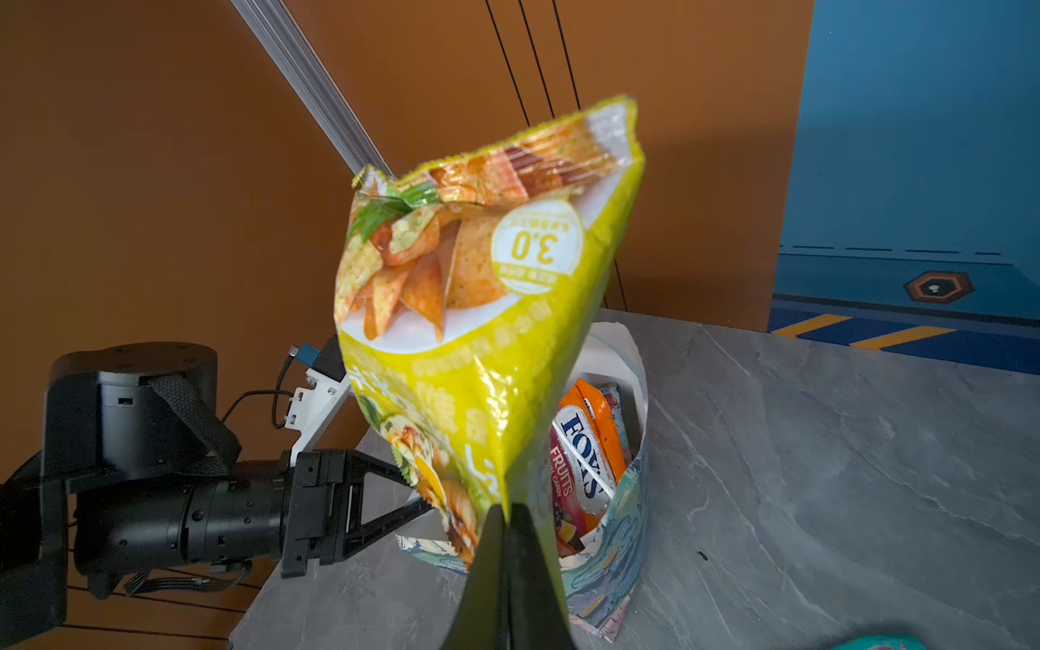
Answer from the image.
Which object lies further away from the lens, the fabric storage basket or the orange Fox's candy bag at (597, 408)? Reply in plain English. Depth comparison of the fabric storage basket and the orange Fox's candy bag at (597, 408): the farther is the orange Fox's candy bag.
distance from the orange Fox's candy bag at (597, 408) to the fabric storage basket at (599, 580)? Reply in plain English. The Euclidean distance from the orange Fox's candy bag at (597, 408) to the fabric storage basket at (599, 580) measures 4.9 in.
